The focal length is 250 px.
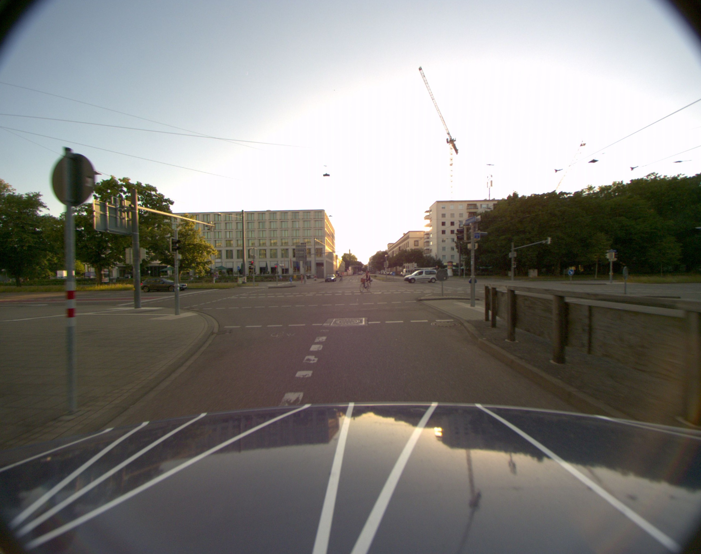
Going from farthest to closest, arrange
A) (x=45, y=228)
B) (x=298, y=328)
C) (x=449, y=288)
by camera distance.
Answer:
(x=45, y=228), (x=449, y=288), (x=298, y=328)

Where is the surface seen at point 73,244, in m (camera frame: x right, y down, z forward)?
(-39.92, -5.09, 35.32)

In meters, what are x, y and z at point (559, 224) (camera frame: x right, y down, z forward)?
(34.41, -9.22, 40.87)

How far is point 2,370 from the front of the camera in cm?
430

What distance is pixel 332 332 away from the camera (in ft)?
22.9

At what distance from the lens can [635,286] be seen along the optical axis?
73.9ft

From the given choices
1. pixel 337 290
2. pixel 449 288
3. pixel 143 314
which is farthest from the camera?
pixel 337 290

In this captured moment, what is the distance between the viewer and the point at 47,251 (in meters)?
43.5

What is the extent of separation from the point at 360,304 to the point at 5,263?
5870 centimetres

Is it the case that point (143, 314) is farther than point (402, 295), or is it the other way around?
point (402, 295)

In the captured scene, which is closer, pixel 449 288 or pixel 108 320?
pixel 108 320

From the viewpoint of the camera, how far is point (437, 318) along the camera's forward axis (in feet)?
27.1

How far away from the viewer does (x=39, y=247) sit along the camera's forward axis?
43371mm

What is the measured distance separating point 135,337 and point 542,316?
942 centimetres

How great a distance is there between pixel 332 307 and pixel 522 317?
8.77 m

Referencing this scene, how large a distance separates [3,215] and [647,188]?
4865 inches

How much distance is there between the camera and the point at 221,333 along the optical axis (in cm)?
734

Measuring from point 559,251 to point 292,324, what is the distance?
5143 centimetres

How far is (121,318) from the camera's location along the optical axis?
10.1 meters

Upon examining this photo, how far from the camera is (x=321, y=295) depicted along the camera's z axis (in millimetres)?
17958

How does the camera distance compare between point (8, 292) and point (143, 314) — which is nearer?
point (143, 314)

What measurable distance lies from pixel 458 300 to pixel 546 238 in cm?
4063

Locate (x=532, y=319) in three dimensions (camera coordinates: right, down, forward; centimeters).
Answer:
(301, 67, 411)
